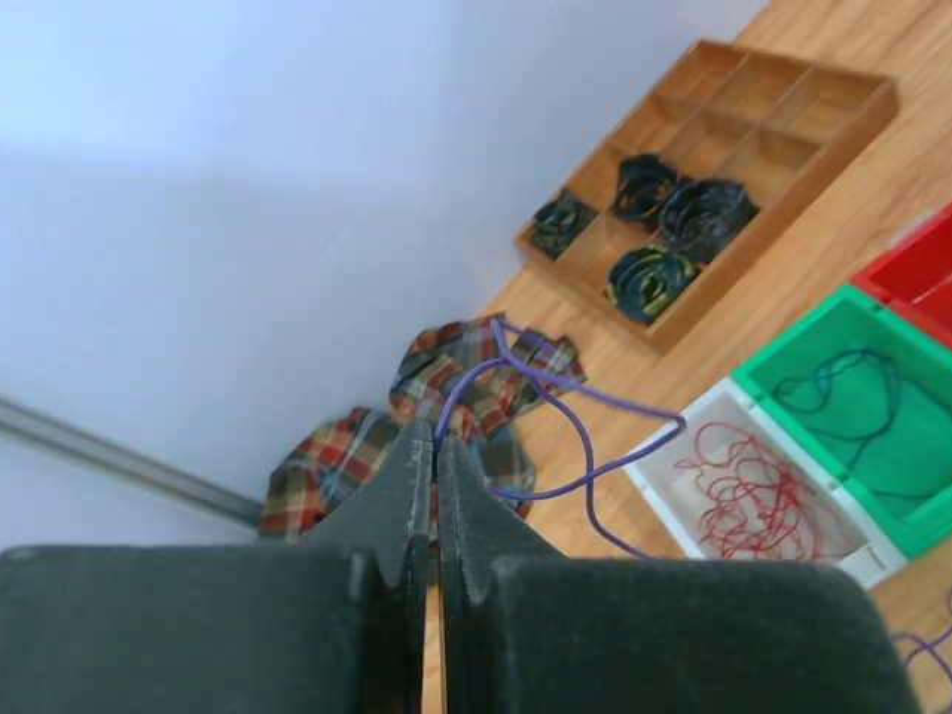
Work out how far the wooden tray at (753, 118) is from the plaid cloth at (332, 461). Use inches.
about 25.9 inches
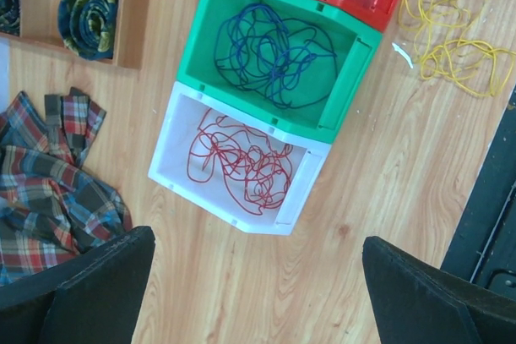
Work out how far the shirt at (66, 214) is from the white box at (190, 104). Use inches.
about 12.2 inches
